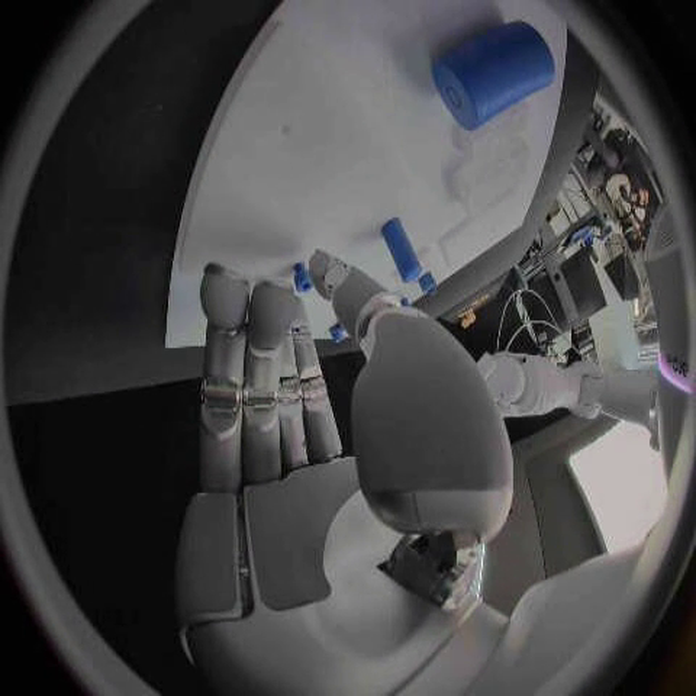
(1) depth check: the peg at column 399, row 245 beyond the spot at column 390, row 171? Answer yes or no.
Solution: yes
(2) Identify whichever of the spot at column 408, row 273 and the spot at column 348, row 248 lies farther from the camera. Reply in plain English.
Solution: Depth comparison of the spot at column 408, row 273 and the spot at column 348, row 248: the farther is the spot at column 348, row 248.
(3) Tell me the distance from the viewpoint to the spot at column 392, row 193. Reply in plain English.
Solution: Relative to the camera, the spot at column 392, row 193 sits at a depth of 12.2 centimetres.
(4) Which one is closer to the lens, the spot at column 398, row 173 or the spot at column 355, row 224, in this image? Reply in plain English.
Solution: Of the spot at column 398, row 173 and the spot at column 355, row 224, the camera is closer to the spot at column 398, row 173.
